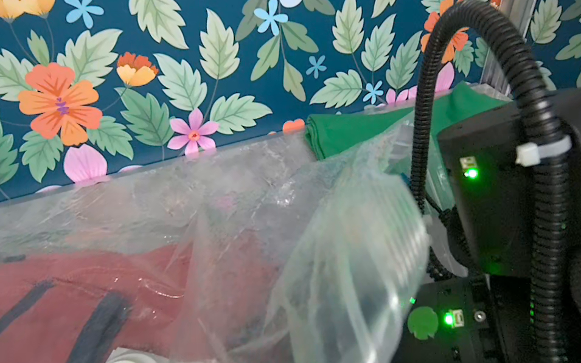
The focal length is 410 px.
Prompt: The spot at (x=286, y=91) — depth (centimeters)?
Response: About 51.1 centimeters.

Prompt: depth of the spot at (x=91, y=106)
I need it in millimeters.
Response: About 445 millimeters.

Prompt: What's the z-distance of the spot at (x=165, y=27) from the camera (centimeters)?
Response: About 42.9 centimeters.

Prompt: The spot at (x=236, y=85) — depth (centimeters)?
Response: About 48.6 centimeters.

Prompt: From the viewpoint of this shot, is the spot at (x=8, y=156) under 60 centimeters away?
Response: Yes.

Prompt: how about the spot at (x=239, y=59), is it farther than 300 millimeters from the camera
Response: Yes.

